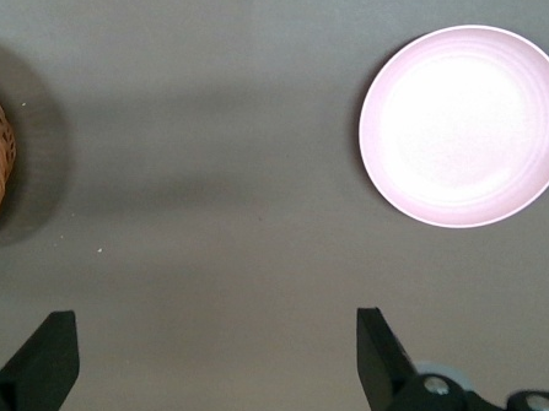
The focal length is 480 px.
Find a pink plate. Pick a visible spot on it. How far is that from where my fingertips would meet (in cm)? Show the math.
Where the fingertips would meet: pixel (217, 317), depth ≈ 16.4 cm
Pink plate: pixel (464, 125), depth ≈ 47.0 cm
Ahead = object depth - fingertip depth = 47.0 - 16.4 = 30.6 cm
Right of the fingertips ≈ 22.5 cm
Down from the fingertips ≈ -7.8 cm
Total distance = sqrt(ahead^2 + right^2 + down^2) = sqrt(30.6^2 + 22.5^2 + (-7.8)^2) = 38.8 cm
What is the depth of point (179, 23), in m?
0.49
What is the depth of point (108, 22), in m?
0.49
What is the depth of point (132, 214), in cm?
53.4
